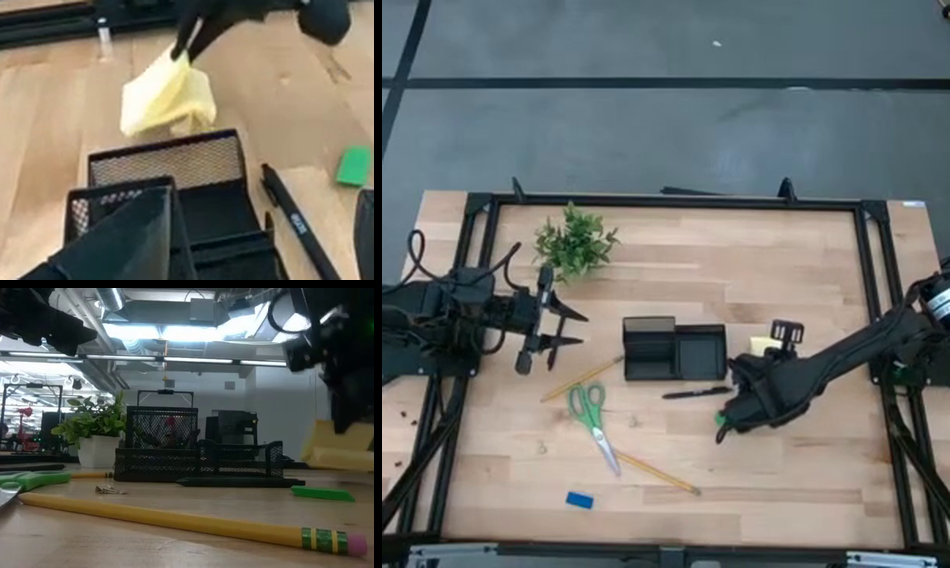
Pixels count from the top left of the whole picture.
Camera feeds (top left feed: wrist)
**So how far away from us is pixel (17, 244) in this picture?**
42.2 cm.

**Depth of pixel (312, 262) from the viewer?**
37.3 cm.

**Estimate the distance between the camera and pixel (76, 63).**
65.2 cm.

**Range to pixel (117, 63)?**
64.1 cm.

**In terms of distance from the camera, does pixel (352, 205) exceed pixel (39, 161)?**
No.

